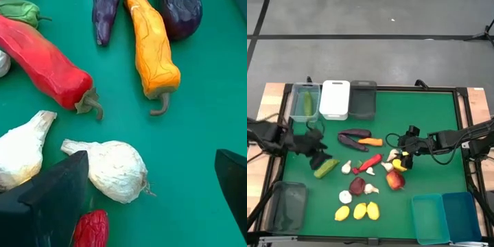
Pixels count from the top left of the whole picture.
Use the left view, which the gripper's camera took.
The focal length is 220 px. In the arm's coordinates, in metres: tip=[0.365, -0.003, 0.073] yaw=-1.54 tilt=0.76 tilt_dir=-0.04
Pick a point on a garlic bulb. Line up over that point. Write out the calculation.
Garlic bulb: at (112, 168)
Spot straight below the gripper: (139, 179)
Offset right in the image: about -0.019 m
Offset up in the image: about 0.007 m
Image right, in the arm's axes = (cos(yaw), sin(yaw)) = (cos(-1.54), sin(-1.54)) = (0.031, -1.000)
Image up, in the arm's axes = (-sin(yaw), cos(yaw)) = (1.000, 0.031)
Move = offset right * image right + offset up * image up = -0.019 * (0.031, -1.000) + 0.007 * (1.000, 0.031) = (0.006, 0.019) m
New position = tip + move = (0.365, -0.003) + (0.006, 0.019) = (0.371, 0.016) m
Length of the move = sqrt(0.006^2 + 0.019^2) = 0.01992 m
Lined up before the move (within 0.02 m)? 0.01992 < 0.02, so yes
